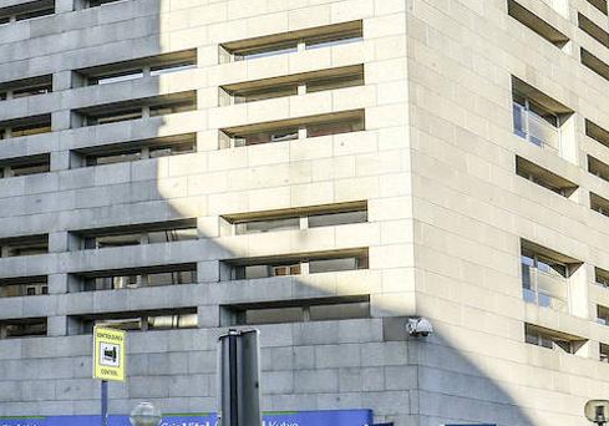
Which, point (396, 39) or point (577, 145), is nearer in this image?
point (396, 39)

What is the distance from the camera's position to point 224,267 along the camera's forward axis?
3165 cm

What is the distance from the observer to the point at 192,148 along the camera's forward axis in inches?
1316

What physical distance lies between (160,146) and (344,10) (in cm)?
602

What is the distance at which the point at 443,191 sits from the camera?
101ft

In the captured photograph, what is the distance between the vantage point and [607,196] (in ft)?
129

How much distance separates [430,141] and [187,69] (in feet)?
21.9

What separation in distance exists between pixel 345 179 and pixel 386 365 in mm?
4253

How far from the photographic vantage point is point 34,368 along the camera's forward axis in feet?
111

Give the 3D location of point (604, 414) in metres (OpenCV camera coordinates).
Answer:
(6.43, 4.30, 29.37)

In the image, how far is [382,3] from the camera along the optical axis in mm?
30734

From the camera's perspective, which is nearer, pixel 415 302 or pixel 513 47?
pixel 415 302

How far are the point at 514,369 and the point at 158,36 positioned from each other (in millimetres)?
11845

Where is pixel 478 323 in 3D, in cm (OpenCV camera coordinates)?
(399, 251, 3128)

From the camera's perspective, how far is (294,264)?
3116 centimetres

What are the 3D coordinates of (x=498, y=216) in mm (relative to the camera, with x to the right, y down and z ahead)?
(4691, 71, 32904)

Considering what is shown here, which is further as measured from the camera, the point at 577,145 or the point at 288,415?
the point at 577,145

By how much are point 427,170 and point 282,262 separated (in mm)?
4018

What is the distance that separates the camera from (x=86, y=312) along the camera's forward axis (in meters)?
33.2

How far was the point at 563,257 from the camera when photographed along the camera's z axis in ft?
119

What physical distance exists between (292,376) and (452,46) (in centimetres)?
867
